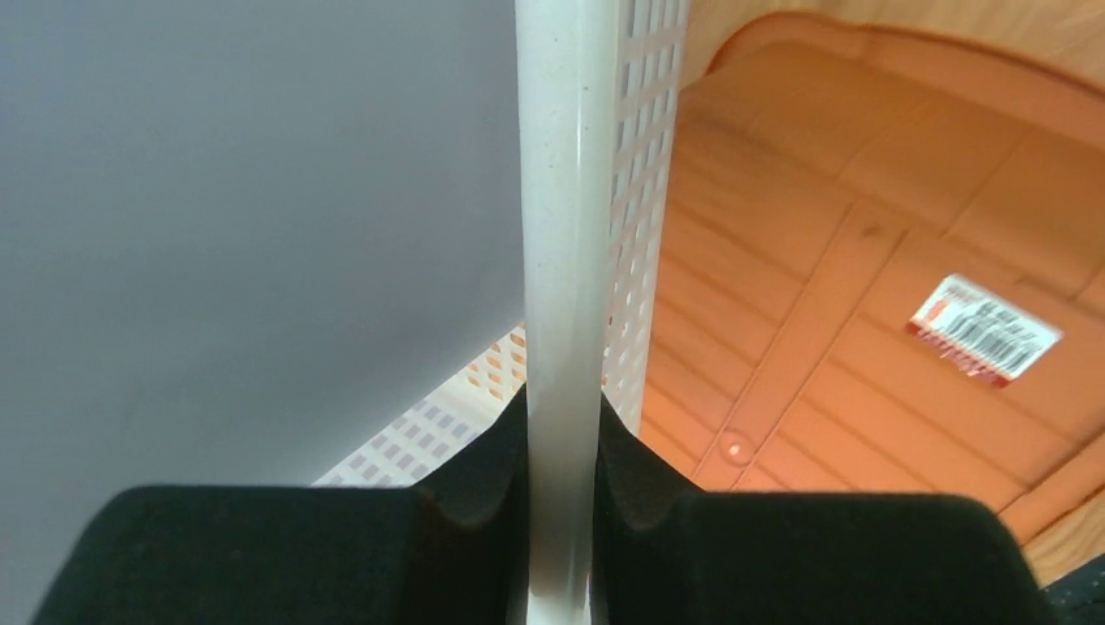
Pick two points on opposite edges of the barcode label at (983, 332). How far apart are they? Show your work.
Real size ≈ 3.0 cm
Edge pixels: (962, 369), (1002, 300)
Apparent size = √((1002 - 962)² + (369 - 300)²) = 80 px
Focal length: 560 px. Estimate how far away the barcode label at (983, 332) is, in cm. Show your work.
Depth = focal length × real size / apparent size = 560 × 3.0 / 80 = 21.0 cm
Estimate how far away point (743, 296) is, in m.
0.268
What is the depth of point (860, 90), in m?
0.261
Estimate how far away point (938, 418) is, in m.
0.226
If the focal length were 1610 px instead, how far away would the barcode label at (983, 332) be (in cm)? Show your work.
Depth = focal length × real size / apparent size = 1610 × 3.0 / 80 = 60.4 cm
